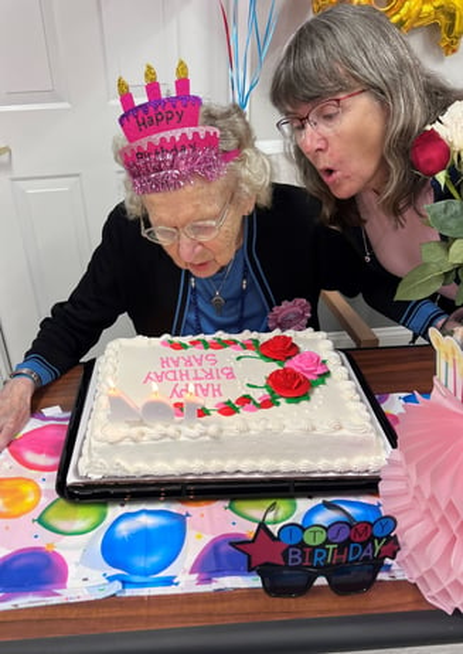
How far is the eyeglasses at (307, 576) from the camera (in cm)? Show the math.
Endpoints: (260, 581), (377, 577)
Actual size ≈ 15.5 cm
Apparent size = √((377 − 260)² + (581 − 577)²) = 117 px
Focal length ≈ 560 px
Distance from the camera = focal length × actual size ÷ apparent size = 560 × 15.5 ÷ 117 = 74.2 cm
